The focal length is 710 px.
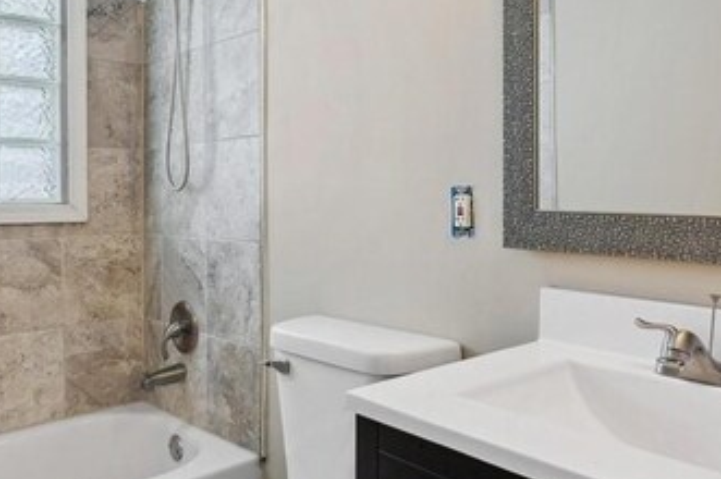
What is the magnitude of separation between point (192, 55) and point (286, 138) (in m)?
0.61

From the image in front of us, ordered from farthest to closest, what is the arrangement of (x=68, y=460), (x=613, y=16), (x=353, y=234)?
(x=68, y=460), (x=353, y=234), (x=613, y=16)

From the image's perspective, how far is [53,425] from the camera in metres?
2.46

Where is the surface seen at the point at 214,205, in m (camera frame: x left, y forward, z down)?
(0.47, 2.29, -0.11)

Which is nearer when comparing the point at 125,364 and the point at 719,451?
the point at 719,451

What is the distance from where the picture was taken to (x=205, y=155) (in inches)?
91.6

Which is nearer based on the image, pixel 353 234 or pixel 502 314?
pixel 502 314

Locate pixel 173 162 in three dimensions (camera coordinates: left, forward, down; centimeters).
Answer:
(65, 248, -28)

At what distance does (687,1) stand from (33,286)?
7.11 ft

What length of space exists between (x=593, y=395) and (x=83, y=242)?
195 centimetres

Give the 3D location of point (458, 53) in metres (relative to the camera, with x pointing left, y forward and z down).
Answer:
(-0.21, 1.50, -0.41)

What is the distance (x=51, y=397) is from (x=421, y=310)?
151 centimetres

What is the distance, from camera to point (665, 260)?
1176 millimetres

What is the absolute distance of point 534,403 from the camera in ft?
3.72

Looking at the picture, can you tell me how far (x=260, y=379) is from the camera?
2.13 m

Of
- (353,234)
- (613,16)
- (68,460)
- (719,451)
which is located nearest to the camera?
(719,451)

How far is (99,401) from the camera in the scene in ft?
8.58

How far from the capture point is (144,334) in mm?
2697

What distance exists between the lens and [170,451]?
238 cm

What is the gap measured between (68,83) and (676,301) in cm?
211

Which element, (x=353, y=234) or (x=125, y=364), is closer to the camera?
(x=353, y=234)

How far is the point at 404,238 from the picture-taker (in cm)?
167

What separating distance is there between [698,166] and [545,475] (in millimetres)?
622
